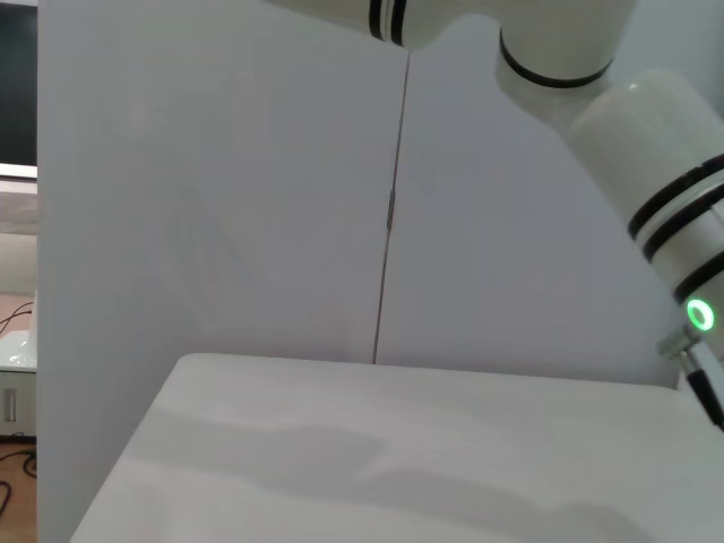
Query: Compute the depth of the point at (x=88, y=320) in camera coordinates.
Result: The point at (x=88, y=320) sits about 751 millimetres away.
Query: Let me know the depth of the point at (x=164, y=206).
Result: The point at (x=164, y=206) sits about 731 millimetres away.
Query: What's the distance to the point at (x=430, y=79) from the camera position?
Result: 731 millimetres.
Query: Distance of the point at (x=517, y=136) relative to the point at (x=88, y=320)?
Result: That's roughly 510 millimetres.
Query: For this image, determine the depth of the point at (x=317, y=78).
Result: Close to 717 millimetres.
